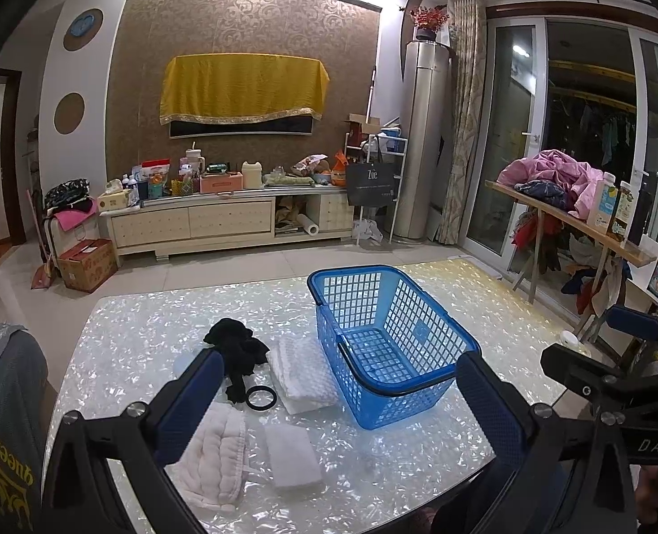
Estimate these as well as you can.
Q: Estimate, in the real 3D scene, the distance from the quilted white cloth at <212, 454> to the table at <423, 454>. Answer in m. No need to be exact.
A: 0.3
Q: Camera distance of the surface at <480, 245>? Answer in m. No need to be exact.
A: 2.1
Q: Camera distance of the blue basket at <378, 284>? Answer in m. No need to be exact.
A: 0.5
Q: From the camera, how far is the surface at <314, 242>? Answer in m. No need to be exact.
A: 2.0
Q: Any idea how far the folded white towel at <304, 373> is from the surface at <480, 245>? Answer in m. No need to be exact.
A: 2.2
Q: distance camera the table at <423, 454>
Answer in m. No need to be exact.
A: 0.3
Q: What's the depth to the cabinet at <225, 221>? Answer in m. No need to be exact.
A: 1.6
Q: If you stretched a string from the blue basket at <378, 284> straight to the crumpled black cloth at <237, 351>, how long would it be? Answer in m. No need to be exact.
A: 0.3
